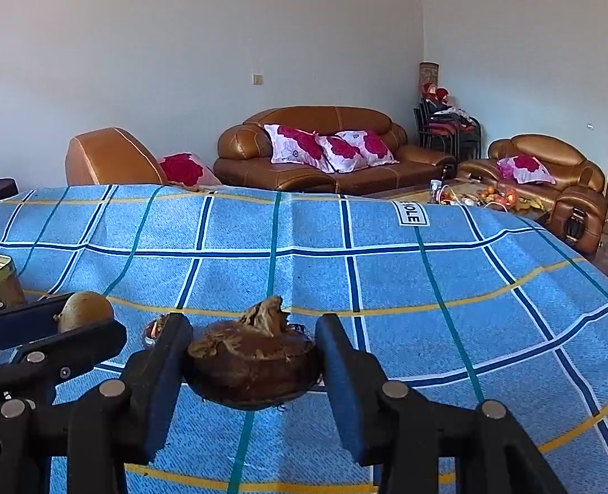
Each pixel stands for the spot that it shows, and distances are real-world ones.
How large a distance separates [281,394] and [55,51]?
8.763ft

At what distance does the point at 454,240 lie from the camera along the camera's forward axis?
0.355m

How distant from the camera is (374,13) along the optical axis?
10.499 feet

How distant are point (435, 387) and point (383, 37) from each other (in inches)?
161.69

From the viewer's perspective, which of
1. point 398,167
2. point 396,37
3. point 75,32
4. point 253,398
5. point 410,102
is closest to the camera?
point 253,398

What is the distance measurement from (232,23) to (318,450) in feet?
9.842

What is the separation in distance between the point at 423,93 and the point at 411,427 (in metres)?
4.236

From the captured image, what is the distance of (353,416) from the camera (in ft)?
0.248

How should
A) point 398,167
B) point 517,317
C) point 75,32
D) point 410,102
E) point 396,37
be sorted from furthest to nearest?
1. point 410,102
2. point 396,37
3. point 398,167
4. point 75,32
5. point 517,317

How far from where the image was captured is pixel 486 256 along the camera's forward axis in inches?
12.98

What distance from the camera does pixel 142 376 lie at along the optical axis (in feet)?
0.254

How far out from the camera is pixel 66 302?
135 millimetres

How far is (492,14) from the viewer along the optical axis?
2945mm

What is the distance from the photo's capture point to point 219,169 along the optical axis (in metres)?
2.501

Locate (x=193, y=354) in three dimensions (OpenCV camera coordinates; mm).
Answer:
(-33, 33, 97)

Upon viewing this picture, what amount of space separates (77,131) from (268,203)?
2343 mm

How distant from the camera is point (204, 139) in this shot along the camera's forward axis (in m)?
2.604

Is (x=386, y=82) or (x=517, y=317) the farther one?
(x=386, y=82)

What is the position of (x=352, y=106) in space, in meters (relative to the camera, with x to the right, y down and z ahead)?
(0.543, -1.461, 3.398)

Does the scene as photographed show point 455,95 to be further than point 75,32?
Yes

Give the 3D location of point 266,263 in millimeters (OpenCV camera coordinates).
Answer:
(-36, 16, 340)

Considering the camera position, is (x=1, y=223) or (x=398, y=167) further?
(x=398, y=167)

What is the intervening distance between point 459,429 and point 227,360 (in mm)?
66
